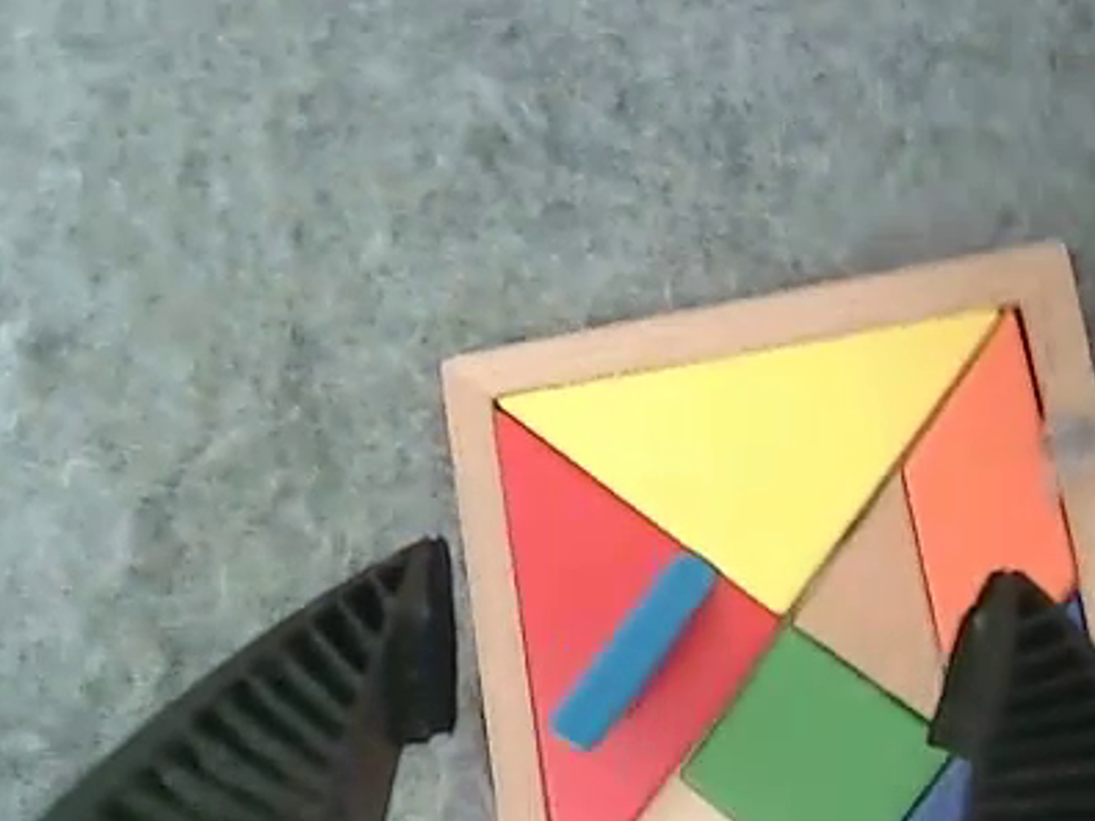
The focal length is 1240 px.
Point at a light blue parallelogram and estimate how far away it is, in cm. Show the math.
Position in the image: (631, 650)
Opposite edges: (567, 740), (704, 564)
Size in the image = √((704 − 567)² + (740 − 564)²) = 223 px
Actual size ≈ 4.4 cm
Distance = focal length × actual size ÷ size in the image = 1240 × 4.4 ÷ 223 = 24.5 cm
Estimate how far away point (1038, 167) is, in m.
0.238
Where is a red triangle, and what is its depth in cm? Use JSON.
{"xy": [559, 557], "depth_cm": 25.0}
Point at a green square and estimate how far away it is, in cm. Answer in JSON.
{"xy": [814, 764], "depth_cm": 23.2}
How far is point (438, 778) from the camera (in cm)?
25.4
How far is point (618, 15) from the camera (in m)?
0.264
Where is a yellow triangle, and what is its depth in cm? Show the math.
Position in the image: (761, 443)
Opposite edges: (746, 353), (792, 603)
Size in the image = √((792 − 746)² + (603 − 353)²) = 254 px
Actual size ≈ 4.9 cm
Distance = focal length × actual size ÷ size in the image = 1240 × 4.9 ÷ 254 = 23.9 cm
